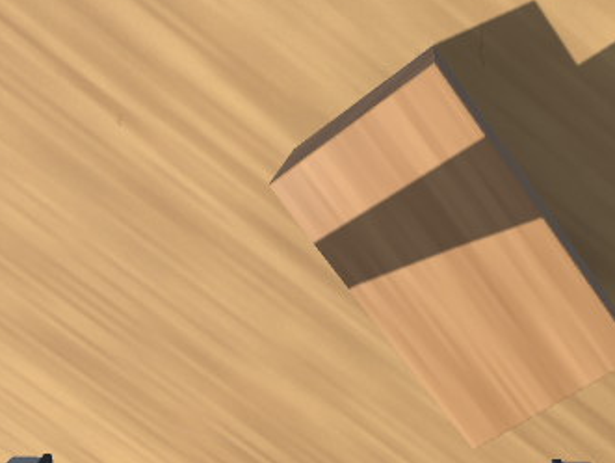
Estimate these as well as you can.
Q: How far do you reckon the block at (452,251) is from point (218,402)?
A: 10.5cm
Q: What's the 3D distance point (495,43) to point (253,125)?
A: 6.9cm
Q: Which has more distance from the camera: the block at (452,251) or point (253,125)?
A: Point (253,125)
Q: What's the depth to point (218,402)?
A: 26.2cm
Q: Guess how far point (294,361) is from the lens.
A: 25.5cm
